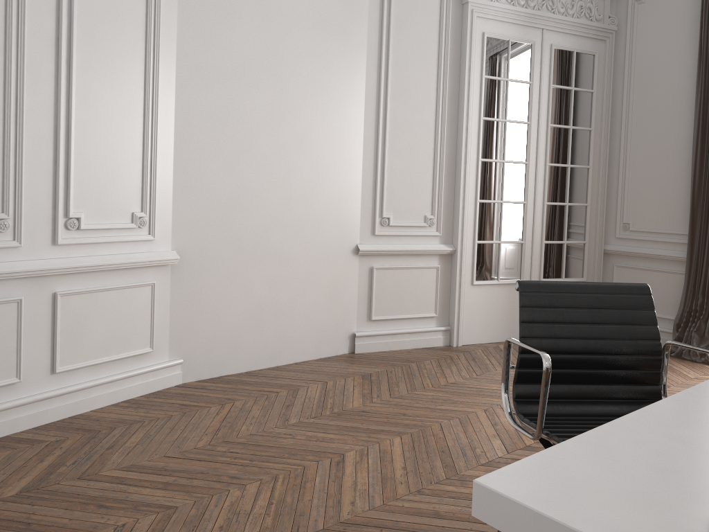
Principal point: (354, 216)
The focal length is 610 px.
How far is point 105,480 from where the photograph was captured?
248cm

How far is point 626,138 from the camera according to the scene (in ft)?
17.9

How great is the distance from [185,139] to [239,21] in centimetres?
84

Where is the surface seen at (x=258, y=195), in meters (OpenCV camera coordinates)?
(-0.63, -0.13, 4.01)

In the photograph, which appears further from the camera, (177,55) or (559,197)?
(559,197)

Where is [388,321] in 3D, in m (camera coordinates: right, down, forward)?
(0.26, 0.81, 4.73)

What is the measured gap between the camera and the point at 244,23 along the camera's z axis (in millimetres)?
3870

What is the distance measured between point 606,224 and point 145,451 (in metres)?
4.41

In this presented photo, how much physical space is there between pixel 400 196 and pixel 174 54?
1975mm

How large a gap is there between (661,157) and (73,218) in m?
4.59

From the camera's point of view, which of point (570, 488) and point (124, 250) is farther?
point (124, 250)

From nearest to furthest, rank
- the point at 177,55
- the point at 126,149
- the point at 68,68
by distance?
the point at 68,68, the point at 126,149, the point at 177,55

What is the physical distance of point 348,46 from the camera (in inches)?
174

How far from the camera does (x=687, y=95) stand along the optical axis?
506 centimetres

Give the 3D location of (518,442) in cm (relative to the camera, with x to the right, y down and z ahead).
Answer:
(81, 112, 302)

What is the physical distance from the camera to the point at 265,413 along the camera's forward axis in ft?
10.8

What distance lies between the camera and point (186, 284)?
3.72m

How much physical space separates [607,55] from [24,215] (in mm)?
4782

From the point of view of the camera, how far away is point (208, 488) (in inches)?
96.1

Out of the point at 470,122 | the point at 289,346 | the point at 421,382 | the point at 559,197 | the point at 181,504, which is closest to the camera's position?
the point at 181,504

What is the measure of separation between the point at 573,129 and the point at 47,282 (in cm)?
427

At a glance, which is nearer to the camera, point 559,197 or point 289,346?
point 289,346

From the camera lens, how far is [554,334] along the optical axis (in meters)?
2.04
